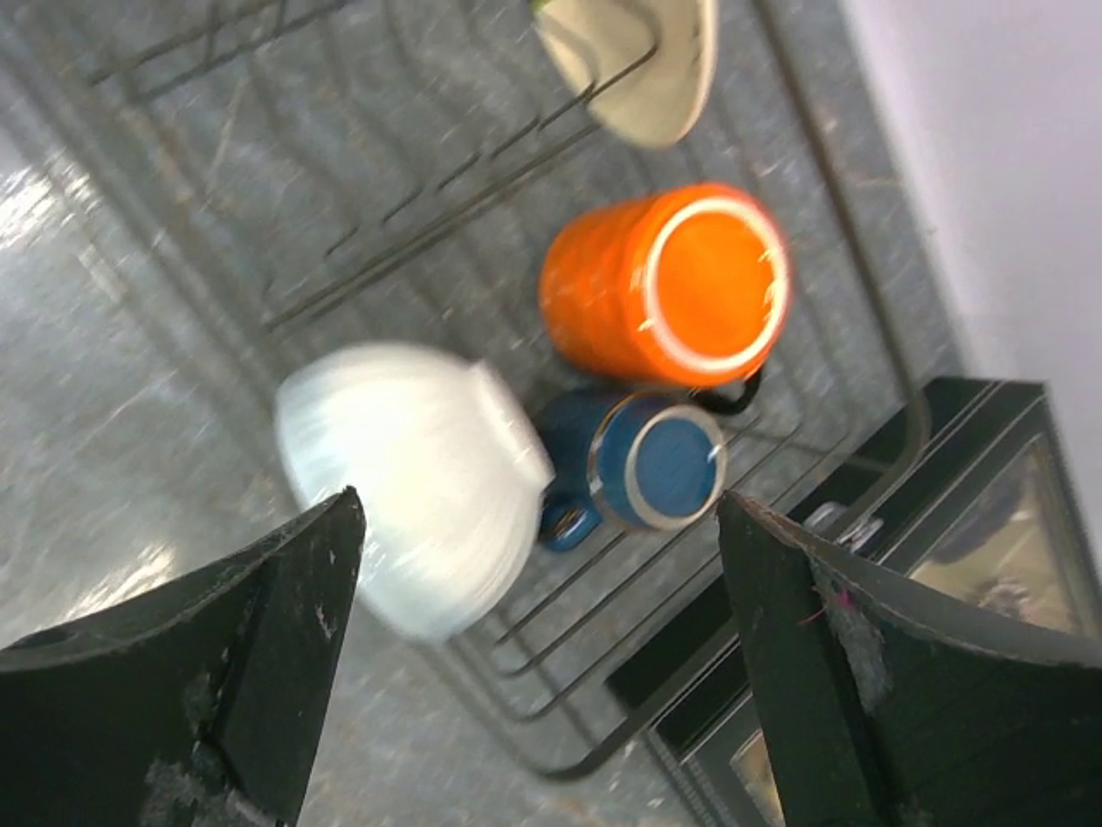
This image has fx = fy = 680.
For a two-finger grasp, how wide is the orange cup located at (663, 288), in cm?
7.6cm
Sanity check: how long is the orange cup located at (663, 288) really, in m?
0.113m
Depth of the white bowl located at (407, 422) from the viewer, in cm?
21.8cm
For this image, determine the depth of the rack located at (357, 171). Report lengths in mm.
314mm
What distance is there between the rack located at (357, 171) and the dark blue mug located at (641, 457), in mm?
187mm
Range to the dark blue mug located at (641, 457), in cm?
27.6cm
